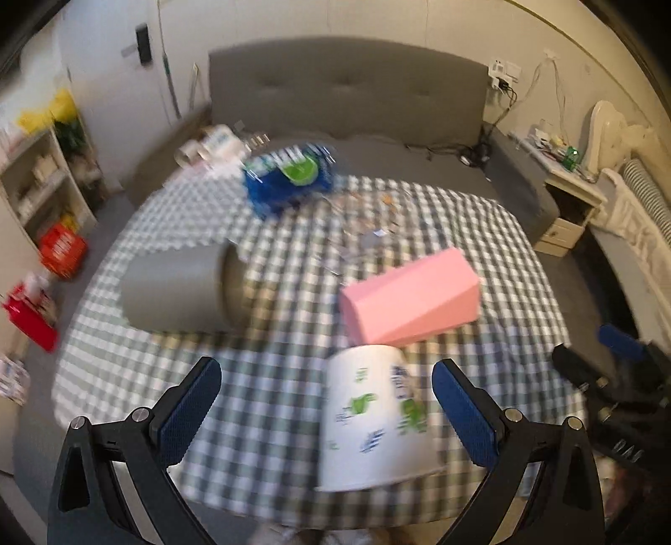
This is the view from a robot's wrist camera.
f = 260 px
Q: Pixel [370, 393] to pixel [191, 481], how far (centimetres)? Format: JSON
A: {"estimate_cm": 14.7}
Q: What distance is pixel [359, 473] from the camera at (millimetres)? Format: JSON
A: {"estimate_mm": 93}
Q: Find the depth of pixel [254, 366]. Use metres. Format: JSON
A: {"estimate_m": 0.187}
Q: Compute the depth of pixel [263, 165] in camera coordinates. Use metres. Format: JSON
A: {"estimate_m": 0.246}
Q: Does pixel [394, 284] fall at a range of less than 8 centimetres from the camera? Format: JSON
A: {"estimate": false}
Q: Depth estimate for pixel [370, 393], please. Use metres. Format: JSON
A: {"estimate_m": 0.123}
